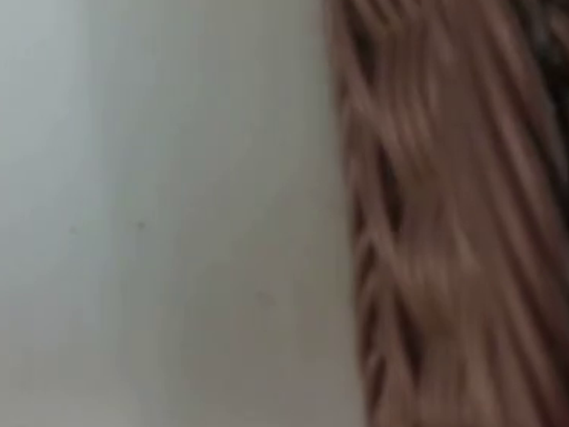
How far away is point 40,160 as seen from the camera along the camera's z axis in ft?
0.520

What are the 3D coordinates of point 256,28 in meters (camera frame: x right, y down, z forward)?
(-0.005, -0.035, 0.182)

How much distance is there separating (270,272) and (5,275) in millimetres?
48

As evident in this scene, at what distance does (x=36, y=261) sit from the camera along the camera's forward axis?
157mm

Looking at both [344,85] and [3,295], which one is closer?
[3,295]

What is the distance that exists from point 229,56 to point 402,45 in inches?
1.37

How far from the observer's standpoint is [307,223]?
182mm

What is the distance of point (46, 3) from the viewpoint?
0.533ft

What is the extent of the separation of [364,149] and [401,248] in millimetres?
21

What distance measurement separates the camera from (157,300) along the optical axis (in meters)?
0.165

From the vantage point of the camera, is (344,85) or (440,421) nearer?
(440,421)

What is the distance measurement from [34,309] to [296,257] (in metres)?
0.051

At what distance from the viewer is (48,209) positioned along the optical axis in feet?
0.519

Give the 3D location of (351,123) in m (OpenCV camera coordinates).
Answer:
(0.013, -0.017, 0.178)

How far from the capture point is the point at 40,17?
0.529 ft

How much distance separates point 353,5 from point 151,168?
0.157 feet

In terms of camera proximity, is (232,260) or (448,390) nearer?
(448,390)

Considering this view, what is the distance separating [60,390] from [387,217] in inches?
2.53

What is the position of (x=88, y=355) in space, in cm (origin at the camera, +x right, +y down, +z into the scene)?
(-3.3, 2.4, 15.9)

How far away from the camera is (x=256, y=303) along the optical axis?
17.5cm

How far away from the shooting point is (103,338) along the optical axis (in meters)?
0.160
